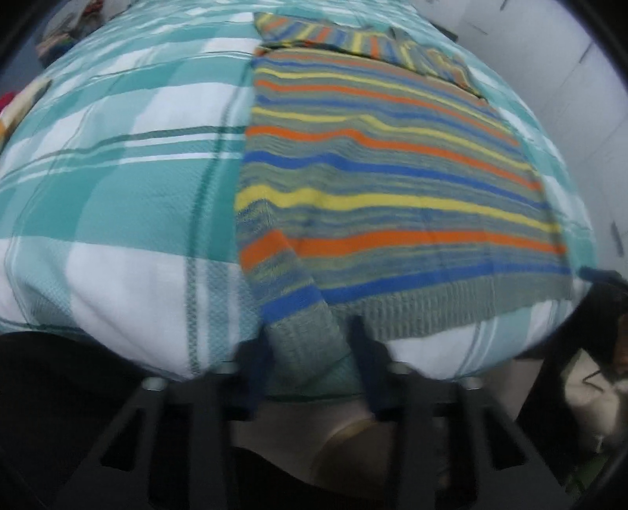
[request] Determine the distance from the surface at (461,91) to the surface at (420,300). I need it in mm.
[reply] ~346 millimeters
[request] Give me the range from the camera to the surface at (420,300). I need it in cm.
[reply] ~11.7 centimeters
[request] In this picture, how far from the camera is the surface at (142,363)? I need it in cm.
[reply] ~9.2 centimeters
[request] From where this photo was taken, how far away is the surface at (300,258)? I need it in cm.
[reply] ~11.3 centimeters
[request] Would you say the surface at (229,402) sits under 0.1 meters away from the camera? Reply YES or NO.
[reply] YES
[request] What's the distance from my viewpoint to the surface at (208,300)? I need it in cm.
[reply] ~9.9 centimeters
